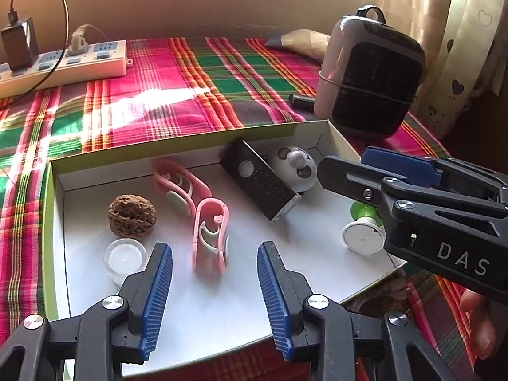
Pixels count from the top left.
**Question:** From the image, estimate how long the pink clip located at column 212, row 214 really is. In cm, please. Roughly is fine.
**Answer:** Roughly 4 cm.

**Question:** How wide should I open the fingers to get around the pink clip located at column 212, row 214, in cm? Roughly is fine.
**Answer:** Probably around 2 cm.

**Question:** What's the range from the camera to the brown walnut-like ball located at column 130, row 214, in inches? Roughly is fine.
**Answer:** It's roughly 6 in from the lens.

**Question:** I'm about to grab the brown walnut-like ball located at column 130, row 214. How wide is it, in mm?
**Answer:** About 31 mm.

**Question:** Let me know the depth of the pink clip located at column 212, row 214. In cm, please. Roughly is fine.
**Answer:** 18 cm, roughly.

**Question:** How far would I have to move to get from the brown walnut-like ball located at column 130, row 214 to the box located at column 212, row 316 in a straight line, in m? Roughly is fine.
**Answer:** roughly 0.08 m

